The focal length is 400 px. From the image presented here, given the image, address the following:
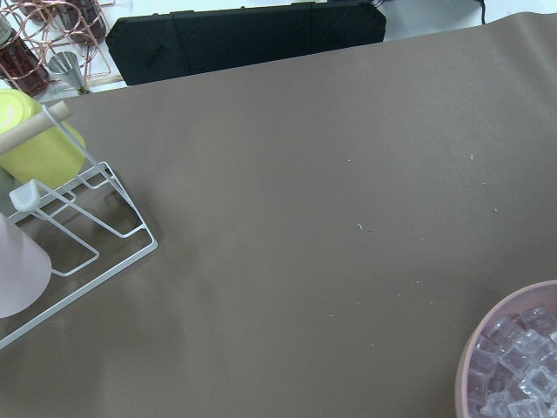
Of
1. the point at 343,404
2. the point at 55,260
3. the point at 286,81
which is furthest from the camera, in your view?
the point at 286,81

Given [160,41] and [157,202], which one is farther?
[160,41]

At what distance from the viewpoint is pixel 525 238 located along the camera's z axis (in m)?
0.444

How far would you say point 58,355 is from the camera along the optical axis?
0.414 meters

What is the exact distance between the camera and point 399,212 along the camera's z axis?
0.462 meters

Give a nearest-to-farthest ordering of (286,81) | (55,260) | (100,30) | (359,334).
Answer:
(359,334)
(55,260)
(286,81)
(100,30)

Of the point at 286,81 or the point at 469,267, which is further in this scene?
the point at 286,81

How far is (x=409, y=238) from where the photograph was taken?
1.475 feet

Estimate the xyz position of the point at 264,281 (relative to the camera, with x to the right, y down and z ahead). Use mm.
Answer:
(-16, 76, 436)

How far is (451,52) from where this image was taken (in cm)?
55.5

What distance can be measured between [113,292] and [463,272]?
1.236 ft

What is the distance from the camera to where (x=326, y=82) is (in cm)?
54.3

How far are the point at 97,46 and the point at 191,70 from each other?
17.9cm

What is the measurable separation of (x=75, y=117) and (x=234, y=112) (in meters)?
0.212

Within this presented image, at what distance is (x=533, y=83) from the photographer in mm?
527

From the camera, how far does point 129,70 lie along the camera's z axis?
608 mm

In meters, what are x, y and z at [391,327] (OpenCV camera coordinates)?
(0.114, 0.118, 0.411)

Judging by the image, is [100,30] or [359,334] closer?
[359,334]

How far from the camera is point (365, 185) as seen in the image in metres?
0.478

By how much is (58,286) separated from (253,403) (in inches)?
9.62

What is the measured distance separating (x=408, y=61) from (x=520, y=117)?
16.0 cm

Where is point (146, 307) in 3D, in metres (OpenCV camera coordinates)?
(-0.141, 0.103, 0.430)

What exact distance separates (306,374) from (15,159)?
1.096ft
